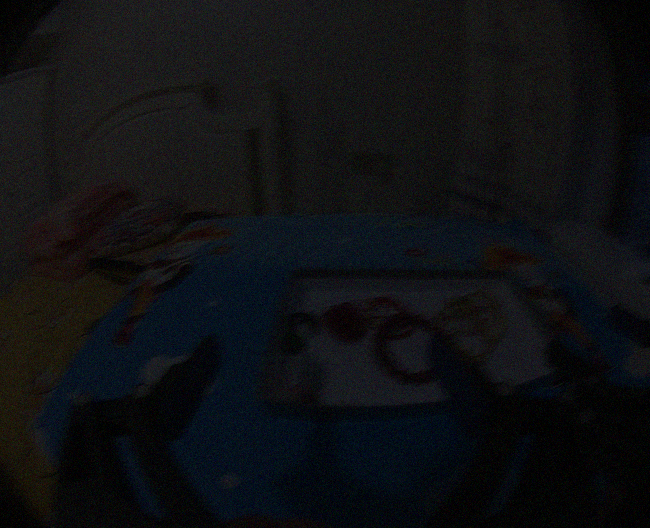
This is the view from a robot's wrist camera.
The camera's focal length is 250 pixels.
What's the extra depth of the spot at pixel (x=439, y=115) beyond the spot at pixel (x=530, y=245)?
36.7 centimetres.
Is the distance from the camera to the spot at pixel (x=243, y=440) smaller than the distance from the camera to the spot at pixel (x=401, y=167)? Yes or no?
Yes.
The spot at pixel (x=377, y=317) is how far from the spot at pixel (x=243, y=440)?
17.8 centimetres.
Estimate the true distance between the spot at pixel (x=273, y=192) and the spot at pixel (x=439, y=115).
73.8 centimetres.
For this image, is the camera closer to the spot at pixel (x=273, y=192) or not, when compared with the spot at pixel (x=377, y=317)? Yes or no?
No.
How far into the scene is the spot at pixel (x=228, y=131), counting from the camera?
83.1 centimetres.
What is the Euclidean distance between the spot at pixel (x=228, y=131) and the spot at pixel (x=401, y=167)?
70.0 centimetres.
